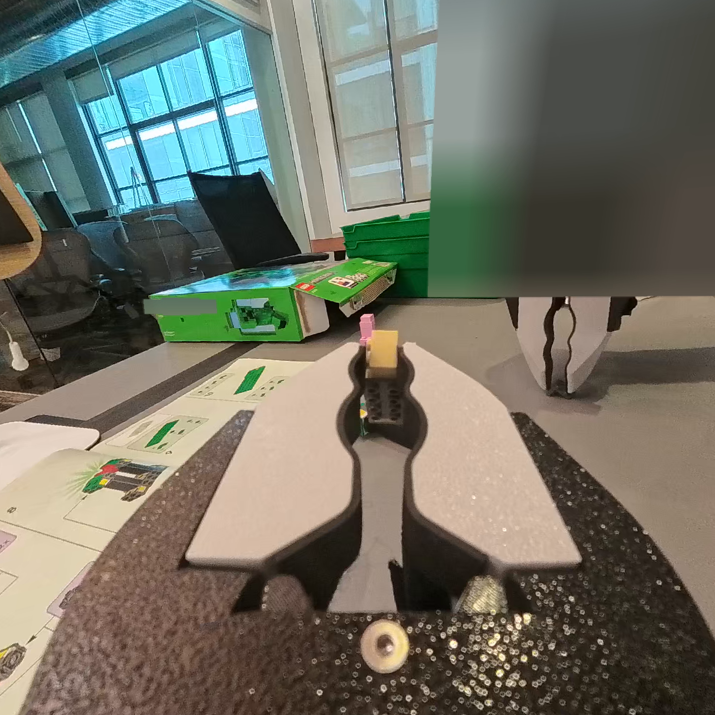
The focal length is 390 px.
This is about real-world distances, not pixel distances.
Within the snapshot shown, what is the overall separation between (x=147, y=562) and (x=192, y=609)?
12 millimetres

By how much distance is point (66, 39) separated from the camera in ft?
13.485

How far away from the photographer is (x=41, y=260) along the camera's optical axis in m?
2.931

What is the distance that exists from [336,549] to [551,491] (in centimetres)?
4.2

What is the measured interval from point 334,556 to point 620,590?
0.047 metres

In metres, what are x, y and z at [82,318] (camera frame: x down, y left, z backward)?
(-0.244, 1.832, -2.781)

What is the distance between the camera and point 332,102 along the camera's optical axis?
420.4cm

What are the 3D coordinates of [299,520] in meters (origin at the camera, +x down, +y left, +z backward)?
(0.029, 0.010, -0.069)

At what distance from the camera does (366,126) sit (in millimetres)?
4148

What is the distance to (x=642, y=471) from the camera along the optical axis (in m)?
0.216

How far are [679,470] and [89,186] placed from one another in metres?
6.431

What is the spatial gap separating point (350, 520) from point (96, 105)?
6425 millimetres

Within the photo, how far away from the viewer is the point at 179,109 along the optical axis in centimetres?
473.0

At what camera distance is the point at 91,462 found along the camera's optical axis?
296 millimetres

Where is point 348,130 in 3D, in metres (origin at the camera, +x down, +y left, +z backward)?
(-2.363, 0.063, -4.246)

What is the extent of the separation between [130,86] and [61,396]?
5721mm

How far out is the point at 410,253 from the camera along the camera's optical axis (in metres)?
0.646

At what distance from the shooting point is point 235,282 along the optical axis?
2.039ft
